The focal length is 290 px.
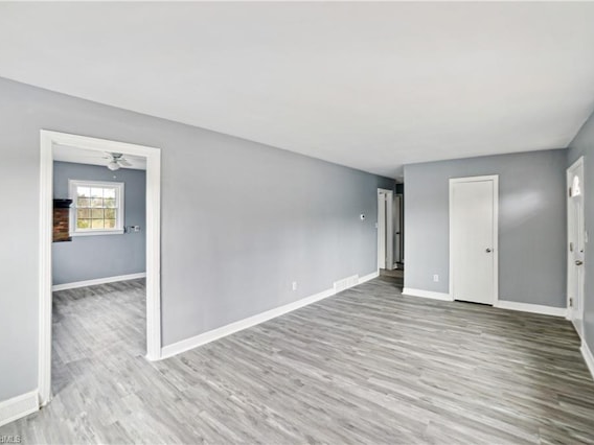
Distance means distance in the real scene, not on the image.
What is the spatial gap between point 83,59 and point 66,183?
5204 mm

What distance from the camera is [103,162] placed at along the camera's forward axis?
19.8 feet

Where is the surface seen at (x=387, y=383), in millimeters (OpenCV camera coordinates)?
(808, 1432, 2562)

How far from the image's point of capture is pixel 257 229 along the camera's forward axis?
4.12 m

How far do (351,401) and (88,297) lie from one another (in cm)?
525

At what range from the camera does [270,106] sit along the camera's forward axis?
2.71m

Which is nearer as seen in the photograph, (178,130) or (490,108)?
(490,108)

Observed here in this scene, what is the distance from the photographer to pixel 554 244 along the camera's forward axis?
4.19 m

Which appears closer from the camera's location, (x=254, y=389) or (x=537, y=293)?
(x=254, y=389)

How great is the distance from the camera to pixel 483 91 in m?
2.30

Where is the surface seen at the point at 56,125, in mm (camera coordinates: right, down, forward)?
(-1941, -786, 2476)

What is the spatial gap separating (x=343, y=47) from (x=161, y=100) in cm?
171

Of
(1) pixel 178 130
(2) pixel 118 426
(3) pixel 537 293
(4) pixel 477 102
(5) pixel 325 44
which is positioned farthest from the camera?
(3) pixel 537 293

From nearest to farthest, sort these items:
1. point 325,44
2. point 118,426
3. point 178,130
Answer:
point 325,44, point 118,426, point 178,130

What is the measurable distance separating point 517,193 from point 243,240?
4292mm

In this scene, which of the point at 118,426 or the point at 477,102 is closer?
the point at 118,426

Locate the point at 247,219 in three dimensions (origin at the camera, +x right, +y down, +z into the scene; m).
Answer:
(-0.66, -0.04, 3.98)

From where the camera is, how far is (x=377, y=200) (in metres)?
7.03

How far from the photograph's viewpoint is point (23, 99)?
2.32 metres

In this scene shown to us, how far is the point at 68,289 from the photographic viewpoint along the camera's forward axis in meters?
6.03

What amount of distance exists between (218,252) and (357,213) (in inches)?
139

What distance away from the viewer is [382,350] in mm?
3215

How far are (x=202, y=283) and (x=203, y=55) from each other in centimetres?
244
